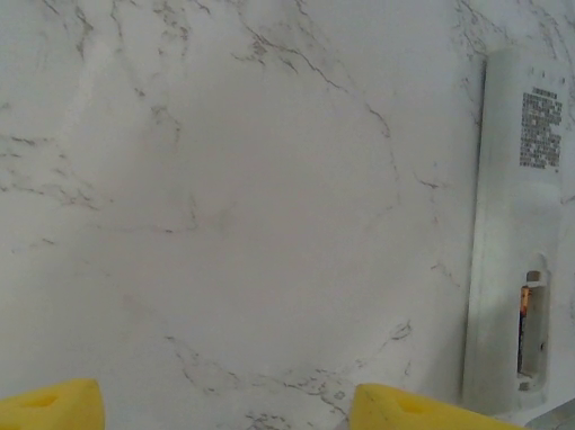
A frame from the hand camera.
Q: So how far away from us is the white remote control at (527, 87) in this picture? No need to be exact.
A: 21 centimeters.
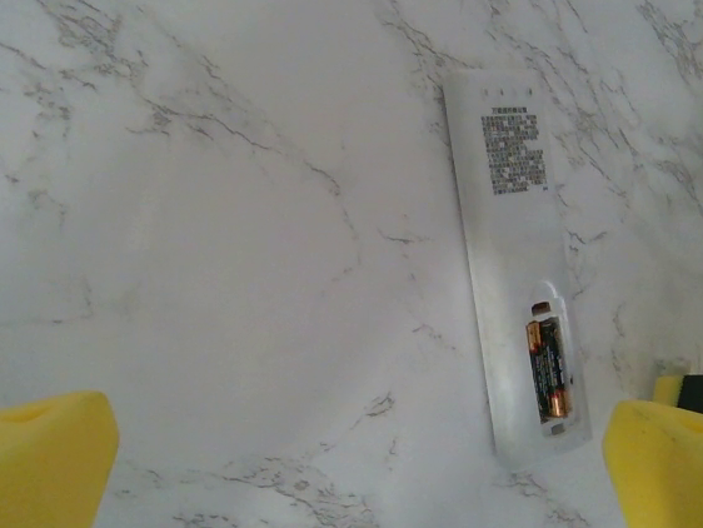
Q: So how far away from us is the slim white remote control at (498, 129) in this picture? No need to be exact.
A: 21 centimeters.
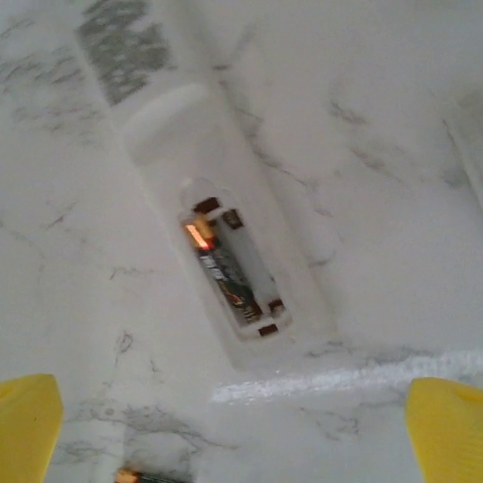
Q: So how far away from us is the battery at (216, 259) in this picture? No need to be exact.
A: 16 centimeters.
